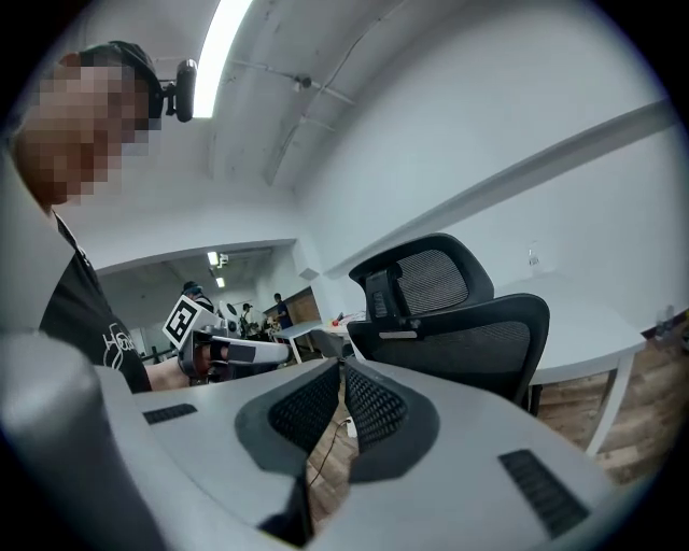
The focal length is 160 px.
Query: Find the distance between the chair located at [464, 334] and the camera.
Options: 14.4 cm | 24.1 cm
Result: 24.1 cm
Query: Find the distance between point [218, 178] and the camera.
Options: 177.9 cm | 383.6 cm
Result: 177.9 cm
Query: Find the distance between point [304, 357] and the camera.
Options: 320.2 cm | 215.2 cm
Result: 320.2 cm
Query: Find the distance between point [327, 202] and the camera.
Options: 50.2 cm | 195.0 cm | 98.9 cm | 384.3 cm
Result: 195.0 cm
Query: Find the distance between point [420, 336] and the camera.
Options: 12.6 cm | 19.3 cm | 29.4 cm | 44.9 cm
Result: 29.4 cm
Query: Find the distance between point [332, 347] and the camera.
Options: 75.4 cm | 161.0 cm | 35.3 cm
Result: 161.0 cm
